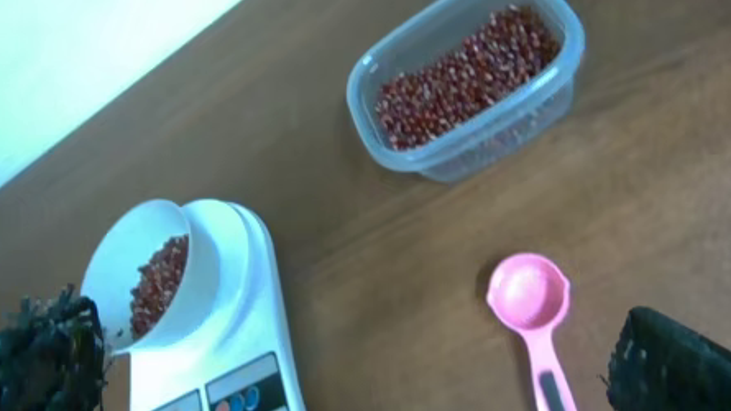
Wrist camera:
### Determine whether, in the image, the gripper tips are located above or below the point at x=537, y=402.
above

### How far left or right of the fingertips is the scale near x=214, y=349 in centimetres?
11.7 left

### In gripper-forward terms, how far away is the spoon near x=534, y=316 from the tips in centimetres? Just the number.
17.1

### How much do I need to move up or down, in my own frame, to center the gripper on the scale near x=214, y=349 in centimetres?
24.8 down

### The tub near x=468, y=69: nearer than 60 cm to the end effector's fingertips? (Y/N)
Y

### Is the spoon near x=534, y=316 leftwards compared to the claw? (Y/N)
N

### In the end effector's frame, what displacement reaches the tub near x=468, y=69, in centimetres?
7.5 right / 5.1 down / 31.2 forward

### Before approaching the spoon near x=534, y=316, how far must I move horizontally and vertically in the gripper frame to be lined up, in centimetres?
9.9 right / 15.8 down

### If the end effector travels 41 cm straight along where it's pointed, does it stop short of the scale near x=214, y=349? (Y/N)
N

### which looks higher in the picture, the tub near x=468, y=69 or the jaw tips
the tub near x=468, y=69

